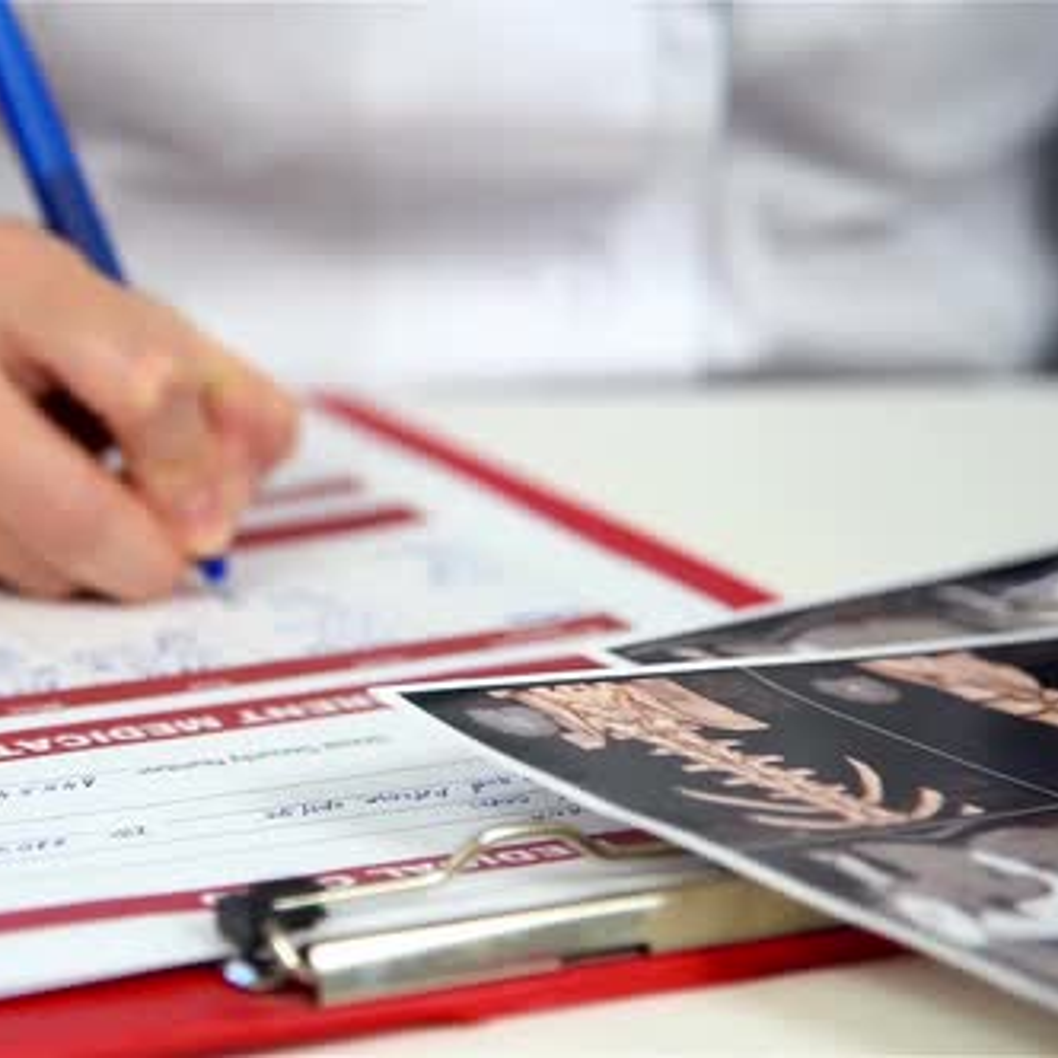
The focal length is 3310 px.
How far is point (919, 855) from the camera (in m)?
0.559
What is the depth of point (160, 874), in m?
0.581
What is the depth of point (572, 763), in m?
0.576
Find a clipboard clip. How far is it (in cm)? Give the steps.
Location: (482, 938)
Edges: (234, 944), (826, 919)
Apparent size = √((826 - 234)² + (944 - 919)²) = 593 px
Physical size ≈ 10.0 cm
Depth = focal length × physical size / apparent size = 3310 × 10.0 / 593 = 55.8 cm
